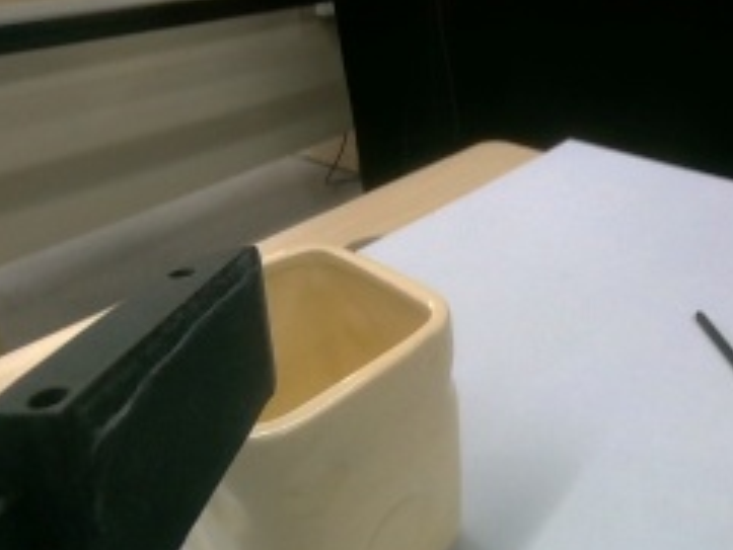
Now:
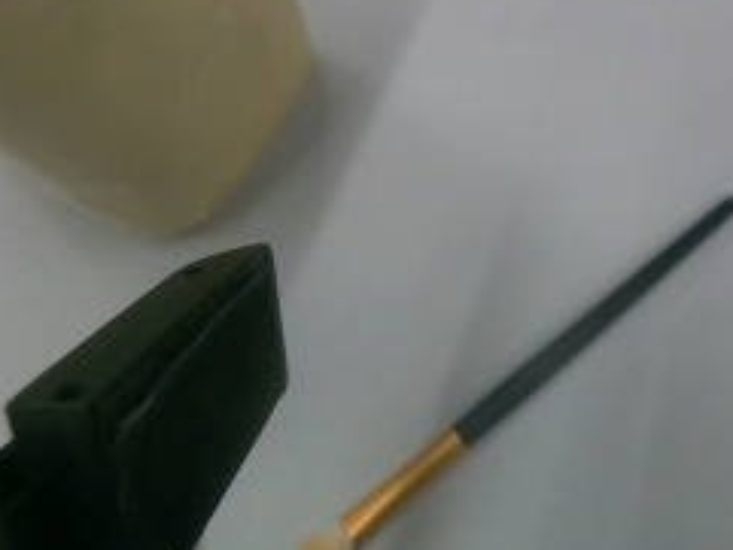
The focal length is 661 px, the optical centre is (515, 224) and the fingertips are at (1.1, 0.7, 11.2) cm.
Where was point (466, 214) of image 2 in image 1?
out of view
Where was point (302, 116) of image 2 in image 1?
out of view
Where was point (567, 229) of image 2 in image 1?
out of view
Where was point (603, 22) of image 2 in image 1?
out of view
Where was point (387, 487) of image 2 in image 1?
out of view
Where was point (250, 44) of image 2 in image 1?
[420, 511]
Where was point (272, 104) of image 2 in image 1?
out of view
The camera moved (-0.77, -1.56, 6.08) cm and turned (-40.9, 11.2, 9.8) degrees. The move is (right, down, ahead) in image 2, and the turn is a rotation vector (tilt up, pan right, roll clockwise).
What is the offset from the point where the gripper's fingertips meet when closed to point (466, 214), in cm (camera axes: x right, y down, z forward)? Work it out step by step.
Match in image 1: out of view, so can't triangulate
Depth ≈ 20.0 cm
Right of the camera = (x - centre x) × depth / focal length = (466 - 515) × 20.0 / 661 = -1.5 cm
Down from the camera = (y - centre y) × depth / focal length = (214 - 224) × 20.0 / 661 = -0.3 cm
Offset = (right, down, depth) - fingertips = (-1.5, -0.3, 20.0) - (1.1, 0.7, 11.2) = (-2.6, -1.0, 8.8) cm
Between the fingers? no
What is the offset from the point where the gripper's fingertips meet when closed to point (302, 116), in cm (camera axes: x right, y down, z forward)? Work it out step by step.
Match in image 1: out of view, so can't triangulate
Depth ≈ 20.9 cm
Right of the camera = (x - centre x) × depth / focal length = (302 - 515) × 20.9 / 661 = -6.7 cm
Down from the camera = (y - centre y) × depth / focal length = (116 - 224) × 20.9 / 661 = -3.4 cm
Offset = (right, down, depth) - fingertips = (-6.7, -3.4, 20.9) - (1.1, 0.7, 11.2) = (-7.8, -4.1, 9.7) cm
Between the fingers? no
